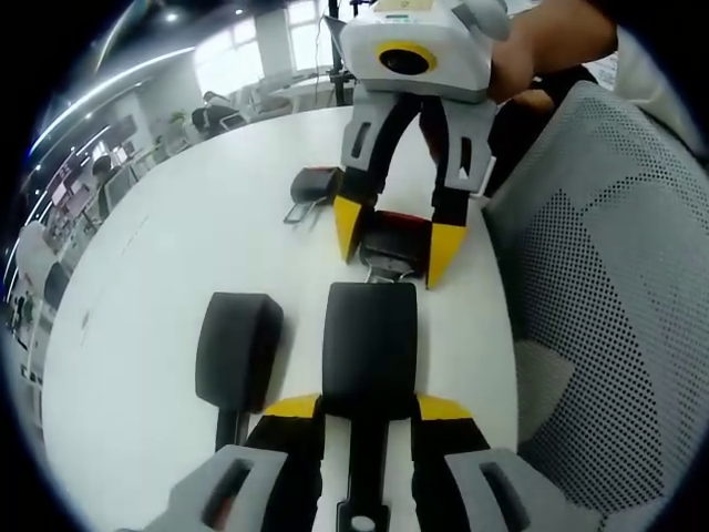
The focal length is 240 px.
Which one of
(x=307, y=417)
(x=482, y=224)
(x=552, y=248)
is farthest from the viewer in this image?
(x=482, y=224)

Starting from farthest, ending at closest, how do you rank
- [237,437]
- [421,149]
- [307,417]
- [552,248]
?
[421,149] > [552,248] > [237,437] > [307,417]

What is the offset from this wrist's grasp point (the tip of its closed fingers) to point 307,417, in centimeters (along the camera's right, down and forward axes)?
(-2.7, -0.1, -3.1)

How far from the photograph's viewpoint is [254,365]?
0.118 metres

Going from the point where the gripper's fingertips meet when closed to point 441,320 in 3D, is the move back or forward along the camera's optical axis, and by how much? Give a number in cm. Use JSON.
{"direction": "forward", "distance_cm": 3.3}

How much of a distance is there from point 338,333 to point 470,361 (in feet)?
0.277

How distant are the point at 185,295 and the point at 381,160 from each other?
20.5cm

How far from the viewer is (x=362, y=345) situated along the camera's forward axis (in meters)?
0.117

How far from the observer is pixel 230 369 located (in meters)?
0.113

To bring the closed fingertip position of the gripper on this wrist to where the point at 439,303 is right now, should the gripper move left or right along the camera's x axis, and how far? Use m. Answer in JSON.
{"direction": "right", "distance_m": 0.050}

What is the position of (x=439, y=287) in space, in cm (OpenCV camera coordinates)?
(5.5, 0.6, 16.4)

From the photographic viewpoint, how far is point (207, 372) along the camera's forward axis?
11.2 centimetres

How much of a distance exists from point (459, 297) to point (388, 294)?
63mm

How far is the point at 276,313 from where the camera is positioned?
0.144 metres

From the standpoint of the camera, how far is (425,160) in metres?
0.275

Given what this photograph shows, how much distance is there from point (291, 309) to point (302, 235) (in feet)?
0.242

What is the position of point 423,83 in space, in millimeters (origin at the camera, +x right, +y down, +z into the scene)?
(36, -117, 100)

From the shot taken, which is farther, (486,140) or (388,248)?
(388,248)

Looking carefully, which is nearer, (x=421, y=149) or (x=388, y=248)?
(x=388, y=248)

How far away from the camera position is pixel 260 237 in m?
0.205

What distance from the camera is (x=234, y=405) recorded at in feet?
0.345

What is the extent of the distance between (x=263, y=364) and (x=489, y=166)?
18.7 centimetres

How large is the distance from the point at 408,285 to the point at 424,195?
0.138 metres

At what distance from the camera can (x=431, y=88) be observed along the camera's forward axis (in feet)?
0.337

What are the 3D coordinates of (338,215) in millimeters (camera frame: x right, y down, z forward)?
(-17, -46, 164)

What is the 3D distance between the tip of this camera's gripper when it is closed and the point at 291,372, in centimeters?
5.1

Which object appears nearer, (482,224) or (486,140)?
(486,140)
